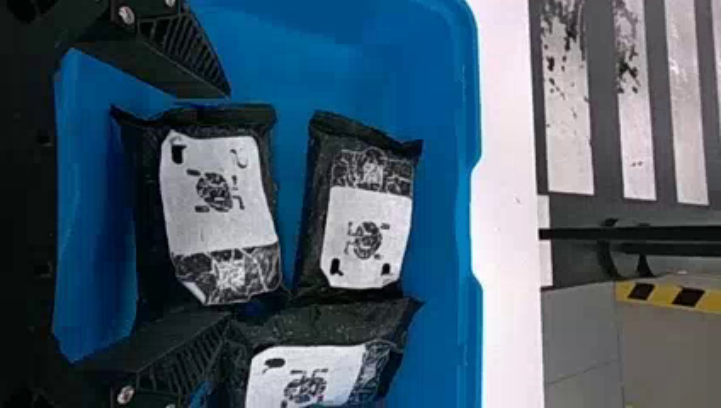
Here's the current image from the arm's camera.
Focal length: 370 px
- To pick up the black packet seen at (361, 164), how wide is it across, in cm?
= 6.9
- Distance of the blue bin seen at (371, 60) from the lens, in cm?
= 29.4
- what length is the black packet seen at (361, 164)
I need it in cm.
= 11.3
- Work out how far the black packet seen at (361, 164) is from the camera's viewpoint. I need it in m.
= 0.233
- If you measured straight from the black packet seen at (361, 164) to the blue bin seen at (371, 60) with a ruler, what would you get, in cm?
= 10.8
